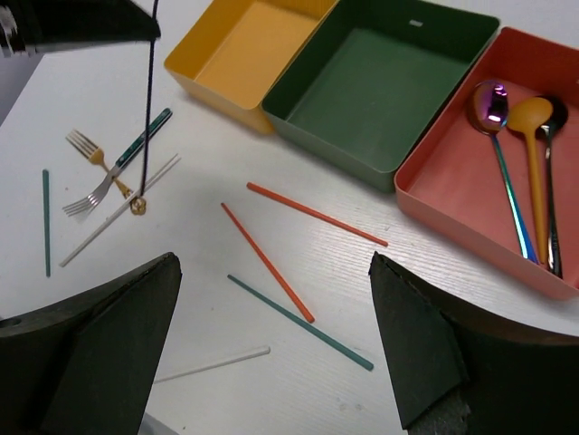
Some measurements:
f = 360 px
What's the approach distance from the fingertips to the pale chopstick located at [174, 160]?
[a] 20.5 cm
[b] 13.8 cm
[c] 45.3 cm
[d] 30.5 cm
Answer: d
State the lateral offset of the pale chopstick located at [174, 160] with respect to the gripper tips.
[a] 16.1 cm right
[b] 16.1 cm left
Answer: b
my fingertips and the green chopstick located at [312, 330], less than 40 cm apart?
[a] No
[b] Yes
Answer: b
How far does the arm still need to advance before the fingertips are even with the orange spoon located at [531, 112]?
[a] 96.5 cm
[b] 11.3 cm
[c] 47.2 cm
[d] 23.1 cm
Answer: d
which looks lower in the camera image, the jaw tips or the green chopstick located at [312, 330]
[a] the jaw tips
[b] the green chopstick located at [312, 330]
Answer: b
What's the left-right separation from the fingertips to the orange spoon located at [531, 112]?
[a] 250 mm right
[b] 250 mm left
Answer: a
